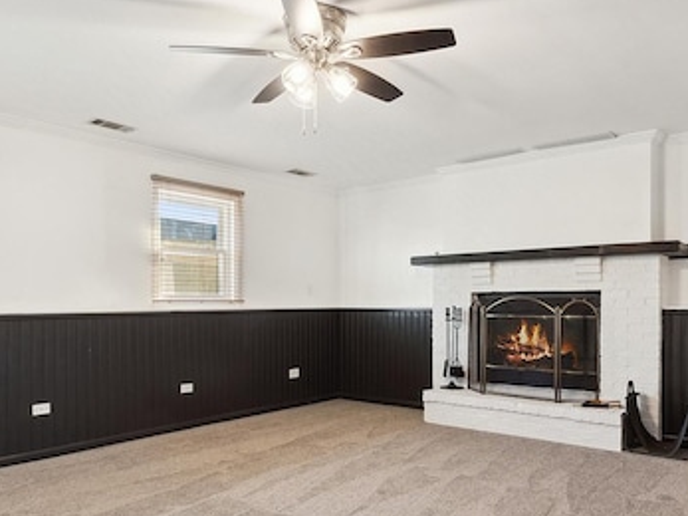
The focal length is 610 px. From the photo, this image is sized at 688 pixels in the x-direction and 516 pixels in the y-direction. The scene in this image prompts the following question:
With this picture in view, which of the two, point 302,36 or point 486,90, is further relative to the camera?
point 486,90

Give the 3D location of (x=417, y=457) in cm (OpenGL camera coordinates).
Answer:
(56, -152, -457)

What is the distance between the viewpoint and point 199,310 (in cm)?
585

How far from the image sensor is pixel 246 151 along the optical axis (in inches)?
221

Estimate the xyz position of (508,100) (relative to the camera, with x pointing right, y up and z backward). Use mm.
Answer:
(1128, 1072, -4211)

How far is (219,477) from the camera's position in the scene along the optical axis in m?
4.06

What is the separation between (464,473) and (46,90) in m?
3.80

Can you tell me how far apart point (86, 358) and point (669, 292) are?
4.88 meters

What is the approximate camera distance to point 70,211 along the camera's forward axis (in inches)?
195

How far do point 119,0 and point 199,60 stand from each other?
723mm

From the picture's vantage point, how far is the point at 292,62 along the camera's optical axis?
9.95 ft

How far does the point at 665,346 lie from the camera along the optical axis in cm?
504

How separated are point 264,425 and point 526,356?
258cm

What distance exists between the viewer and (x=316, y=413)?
630cm

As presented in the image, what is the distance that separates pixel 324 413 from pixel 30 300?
303 centimetres

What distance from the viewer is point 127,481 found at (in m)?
3.99

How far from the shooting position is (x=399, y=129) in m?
4.95

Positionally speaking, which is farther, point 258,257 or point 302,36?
point 258,257

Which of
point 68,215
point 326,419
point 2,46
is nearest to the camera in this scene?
point 2,46

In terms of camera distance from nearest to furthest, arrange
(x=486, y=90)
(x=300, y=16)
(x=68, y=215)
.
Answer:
(x=300, y=16), (x=486, y=90), (x=68, y=215)

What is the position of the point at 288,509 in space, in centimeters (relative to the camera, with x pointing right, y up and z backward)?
(-32, -144, -343)

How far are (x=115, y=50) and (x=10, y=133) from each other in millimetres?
1757

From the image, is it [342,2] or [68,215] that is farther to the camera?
[68,215]
